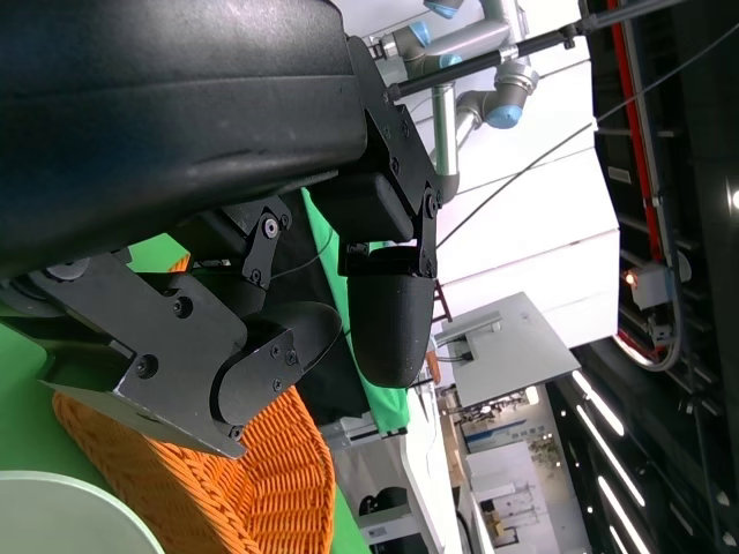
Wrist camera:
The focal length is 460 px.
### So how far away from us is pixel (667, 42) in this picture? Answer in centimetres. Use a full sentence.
The camera sees pixel (667, 42) at a depth of 307 centimeters.

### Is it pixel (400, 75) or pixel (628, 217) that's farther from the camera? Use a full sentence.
Comparing pixel (628, 217) and pixel (400, 75), the more distant object is pixel (628, 217).

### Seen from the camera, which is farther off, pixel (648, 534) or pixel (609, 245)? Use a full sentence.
Looking at pixel (648, 534) and pixel (609, 245), the one further back is pixel (648, 534).

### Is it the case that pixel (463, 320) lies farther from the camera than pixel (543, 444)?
No.

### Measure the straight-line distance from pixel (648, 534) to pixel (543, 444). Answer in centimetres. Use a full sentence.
The Euclidean distance from pixel (648, 534) to pixel (543, 444) measures 167 centimeters.

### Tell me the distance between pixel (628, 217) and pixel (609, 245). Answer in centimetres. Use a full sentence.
The distance separating pixel (628, 217) and pixel (609, 245) is roughly 254 centimeters.

